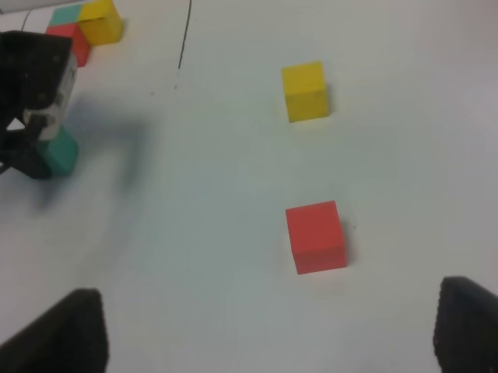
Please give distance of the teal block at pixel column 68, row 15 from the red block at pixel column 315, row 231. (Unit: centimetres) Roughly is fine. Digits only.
45
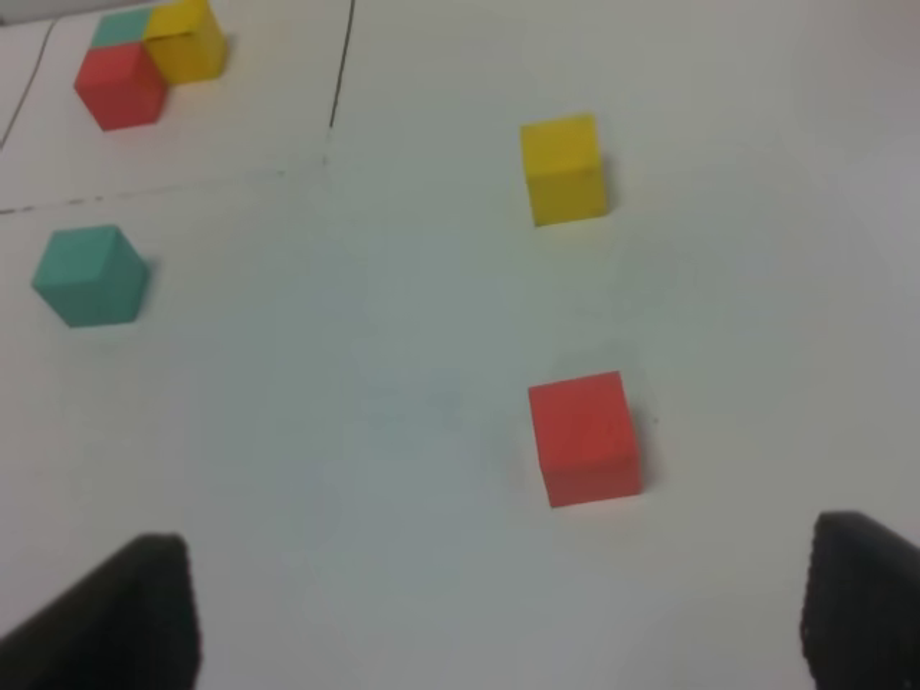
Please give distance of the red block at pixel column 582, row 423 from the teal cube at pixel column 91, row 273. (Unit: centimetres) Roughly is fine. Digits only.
27
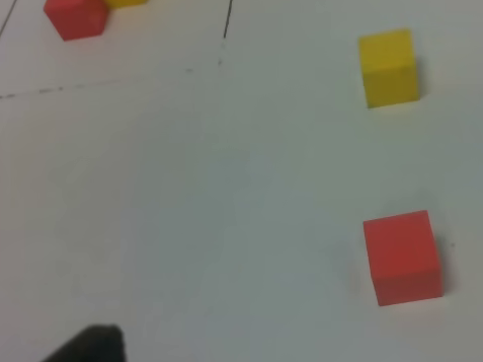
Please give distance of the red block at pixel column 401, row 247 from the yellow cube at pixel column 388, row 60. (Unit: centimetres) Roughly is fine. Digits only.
16
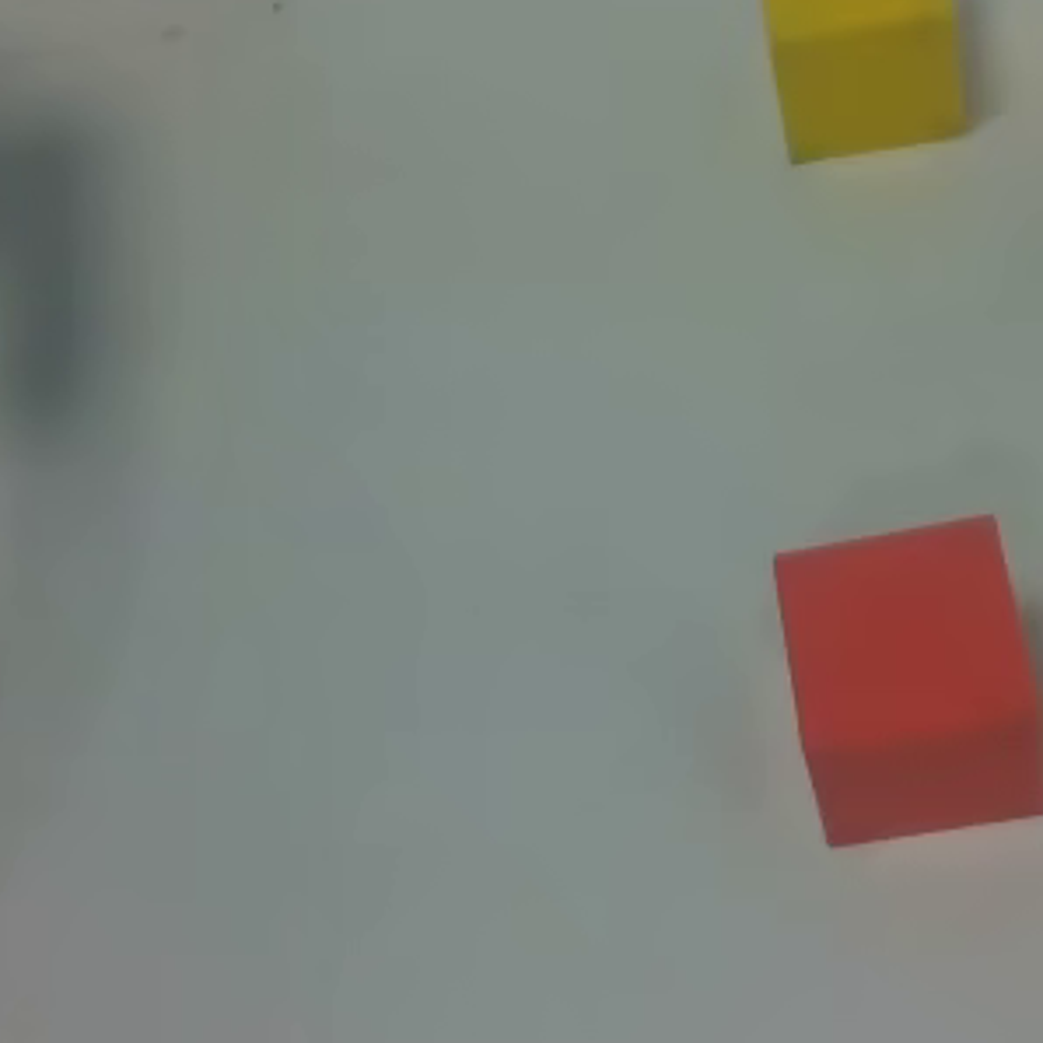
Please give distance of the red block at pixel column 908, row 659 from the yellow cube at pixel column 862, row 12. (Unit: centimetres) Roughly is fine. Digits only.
16
